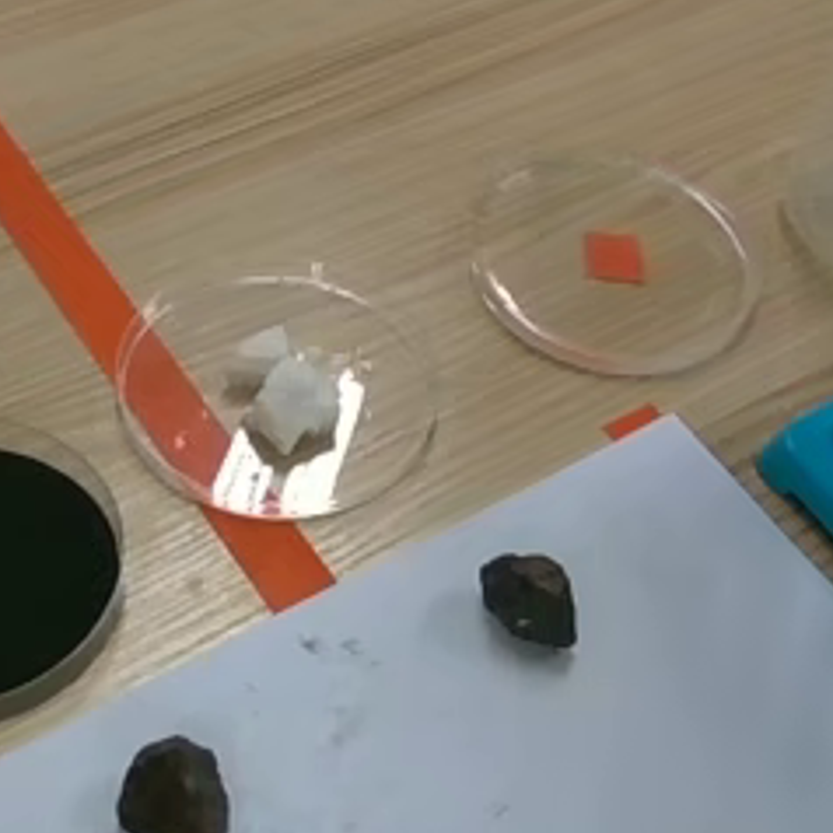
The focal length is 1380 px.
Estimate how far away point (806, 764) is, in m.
0.35
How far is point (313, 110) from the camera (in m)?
0.47
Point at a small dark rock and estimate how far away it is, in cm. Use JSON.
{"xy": [169, 806], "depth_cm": 31.5}
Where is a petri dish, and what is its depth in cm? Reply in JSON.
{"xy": [614, 264], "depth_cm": 44.2}
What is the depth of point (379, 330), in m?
0.42
